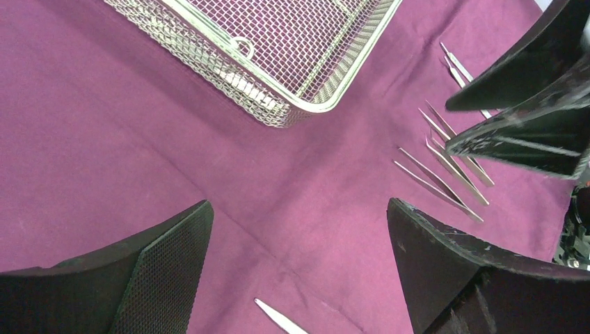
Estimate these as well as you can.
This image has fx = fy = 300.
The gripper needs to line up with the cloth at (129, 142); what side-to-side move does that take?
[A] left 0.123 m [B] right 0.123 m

[A] left 0.123 m

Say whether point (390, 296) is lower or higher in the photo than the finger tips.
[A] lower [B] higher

[A] lower

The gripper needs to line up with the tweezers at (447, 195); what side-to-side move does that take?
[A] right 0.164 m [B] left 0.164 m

[A] right 0.164 m

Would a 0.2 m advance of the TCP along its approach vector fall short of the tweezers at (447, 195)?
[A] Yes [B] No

[B] No

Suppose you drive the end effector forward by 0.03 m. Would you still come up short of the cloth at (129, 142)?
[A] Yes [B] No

[A] Yes

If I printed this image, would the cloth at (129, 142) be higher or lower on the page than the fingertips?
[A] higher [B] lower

[A] higher

